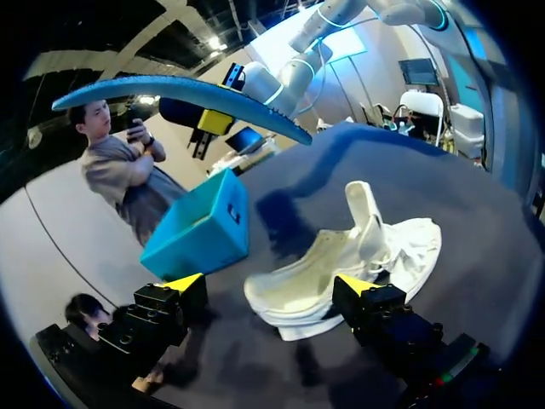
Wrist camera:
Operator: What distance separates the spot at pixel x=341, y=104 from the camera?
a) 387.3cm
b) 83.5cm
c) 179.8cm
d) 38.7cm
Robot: c
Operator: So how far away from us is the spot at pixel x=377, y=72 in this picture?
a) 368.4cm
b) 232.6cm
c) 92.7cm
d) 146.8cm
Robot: d
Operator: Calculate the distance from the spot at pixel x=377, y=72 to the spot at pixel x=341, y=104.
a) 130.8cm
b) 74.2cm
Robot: b
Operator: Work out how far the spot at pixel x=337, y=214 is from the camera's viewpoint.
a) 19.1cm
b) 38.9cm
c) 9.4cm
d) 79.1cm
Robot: b
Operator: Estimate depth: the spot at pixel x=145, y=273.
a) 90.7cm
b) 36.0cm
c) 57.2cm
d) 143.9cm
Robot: d
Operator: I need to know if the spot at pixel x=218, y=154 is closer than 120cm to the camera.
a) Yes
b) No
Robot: b
